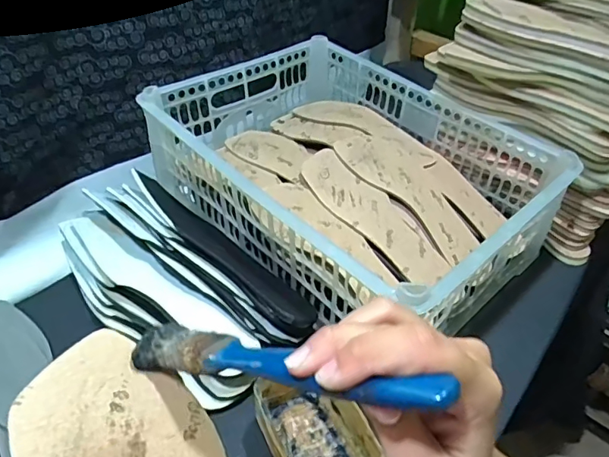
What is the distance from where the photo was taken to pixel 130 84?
733 mm

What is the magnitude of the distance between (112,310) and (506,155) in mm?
489

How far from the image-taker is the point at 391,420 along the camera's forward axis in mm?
174

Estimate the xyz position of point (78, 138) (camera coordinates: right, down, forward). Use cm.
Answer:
(-32.8, -13.1, 72.8)

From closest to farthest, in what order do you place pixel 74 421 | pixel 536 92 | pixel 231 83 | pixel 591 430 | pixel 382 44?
pixel 74 421 < pixel 536 92 < pixel 231 83 < pixel 382 44 < pixel 591 430

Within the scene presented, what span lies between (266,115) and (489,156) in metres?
0.332

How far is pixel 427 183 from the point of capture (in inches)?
23.06

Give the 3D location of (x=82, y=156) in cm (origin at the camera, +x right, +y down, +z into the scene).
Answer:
(-33.2, -10.8, 75.0)

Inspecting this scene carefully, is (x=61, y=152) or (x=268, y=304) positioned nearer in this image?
(x=268, y=304)

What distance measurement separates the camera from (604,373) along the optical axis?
97.6cm

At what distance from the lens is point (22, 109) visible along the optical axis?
2.051 feet

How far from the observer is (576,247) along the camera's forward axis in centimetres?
59.8

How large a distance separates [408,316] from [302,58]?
603 millimetres

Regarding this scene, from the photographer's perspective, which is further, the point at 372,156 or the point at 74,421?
the point at 372,156

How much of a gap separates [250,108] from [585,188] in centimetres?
45.7

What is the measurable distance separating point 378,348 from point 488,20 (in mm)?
516

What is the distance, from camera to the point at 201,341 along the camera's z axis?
23.6 cm

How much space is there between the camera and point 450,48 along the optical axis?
599mm

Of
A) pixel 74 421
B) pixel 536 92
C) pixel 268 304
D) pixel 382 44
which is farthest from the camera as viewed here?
pixel 382 44

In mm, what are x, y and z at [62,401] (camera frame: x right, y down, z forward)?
(-106, 76, 221)

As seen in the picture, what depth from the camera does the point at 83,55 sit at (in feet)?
2.201

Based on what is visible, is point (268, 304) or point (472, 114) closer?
point (268, 304)

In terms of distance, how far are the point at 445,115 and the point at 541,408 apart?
3.211 feet
